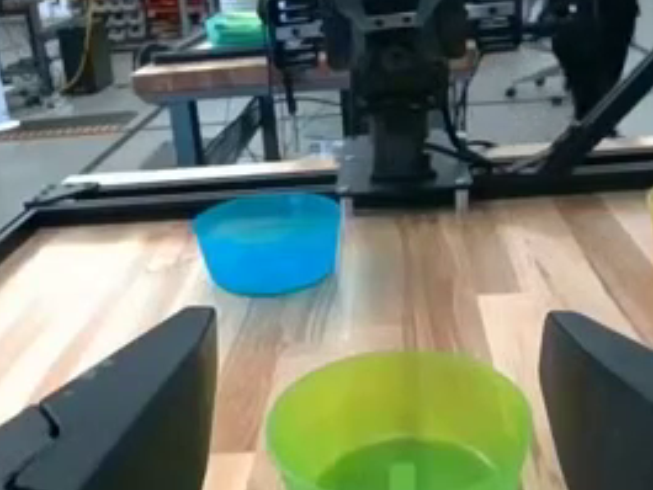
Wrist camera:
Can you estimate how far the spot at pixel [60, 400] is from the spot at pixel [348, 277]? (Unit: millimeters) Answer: about 560 millimeters
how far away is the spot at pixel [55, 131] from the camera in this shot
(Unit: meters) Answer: about 4.912 meters
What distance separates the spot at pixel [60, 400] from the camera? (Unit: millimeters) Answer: about 78 millimeters
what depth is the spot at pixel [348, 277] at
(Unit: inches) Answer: about 25.0 inches
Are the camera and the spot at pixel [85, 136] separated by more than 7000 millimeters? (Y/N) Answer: N
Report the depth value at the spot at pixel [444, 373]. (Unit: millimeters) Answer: about 417 millimeters
